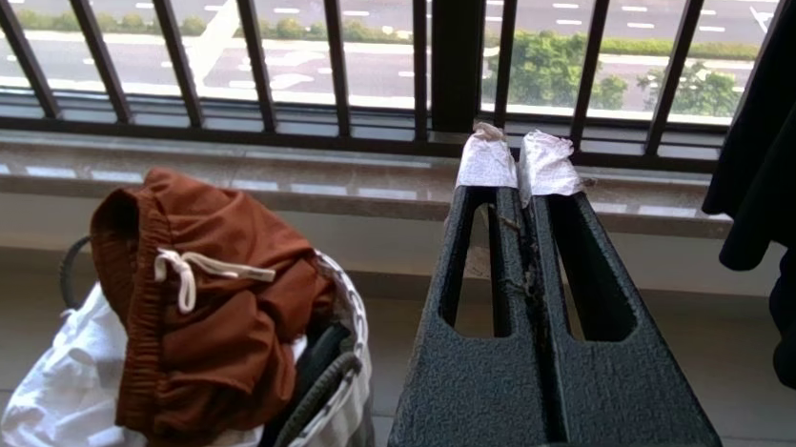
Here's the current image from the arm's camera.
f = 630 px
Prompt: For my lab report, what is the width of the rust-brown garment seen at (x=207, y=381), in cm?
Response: 21.4 centimetres

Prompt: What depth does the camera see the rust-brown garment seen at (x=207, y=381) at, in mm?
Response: 633 millimetres

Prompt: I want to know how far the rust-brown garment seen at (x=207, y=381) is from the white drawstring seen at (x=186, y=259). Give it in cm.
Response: 13.2 centimetres

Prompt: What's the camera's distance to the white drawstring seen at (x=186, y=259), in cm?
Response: 67.4 centimetres

